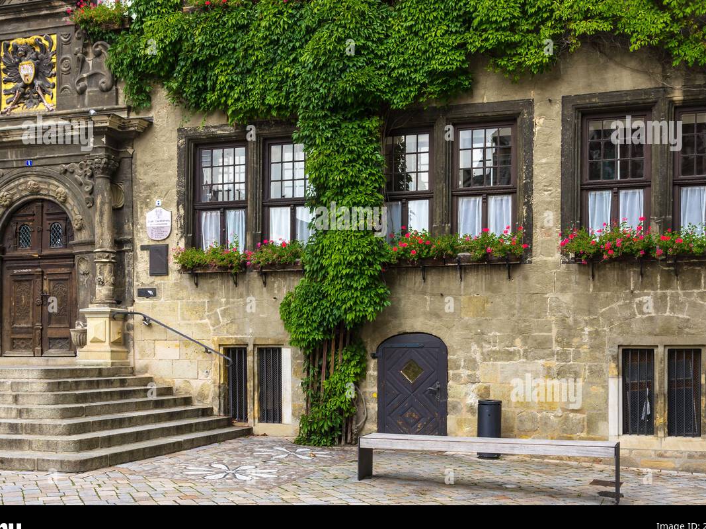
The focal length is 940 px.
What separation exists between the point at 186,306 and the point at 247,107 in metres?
3.20

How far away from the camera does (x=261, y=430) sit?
46.4ft

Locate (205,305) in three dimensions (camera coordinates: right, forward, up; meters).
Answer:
(-2.25, 14.36, -0.63)

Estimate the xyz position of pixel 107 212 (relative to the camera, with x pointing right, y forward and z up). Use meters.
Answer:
(-3.80, 14.52, 0.81)

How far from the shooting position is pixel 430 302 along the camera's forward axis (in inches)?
517

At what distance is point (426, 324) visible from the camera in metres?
13.1

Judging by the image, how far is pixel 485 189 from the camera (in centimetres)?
1315

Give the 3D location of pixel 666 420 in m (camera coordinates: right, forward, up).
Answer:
(4.00, 12.02, -1.99)

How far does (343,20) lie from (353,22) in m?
0.14

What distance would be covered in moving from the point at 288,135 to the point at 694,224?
5914 mm

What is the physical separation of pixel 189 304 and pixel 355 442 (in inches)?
134

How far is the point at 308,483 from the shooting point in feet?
33.3

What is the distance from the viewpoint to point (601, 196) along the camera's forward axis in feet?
41.5

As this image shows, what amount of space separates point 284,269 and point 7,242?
4.97 metres

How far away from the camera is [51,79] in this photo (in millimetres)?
15166

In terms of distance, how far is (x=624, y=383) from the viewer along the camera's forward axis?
12.3m

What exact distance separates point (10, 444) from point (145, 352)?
11.8 feet

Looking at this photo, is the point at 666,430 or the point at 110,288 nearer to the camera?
the point at 666,430

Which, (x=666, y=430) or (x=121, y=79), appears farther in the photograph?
(x=121, y=79)

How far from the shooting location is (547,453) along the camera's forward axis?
30.8 feet

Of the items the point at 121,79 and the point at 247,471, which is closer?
the point at 247,471
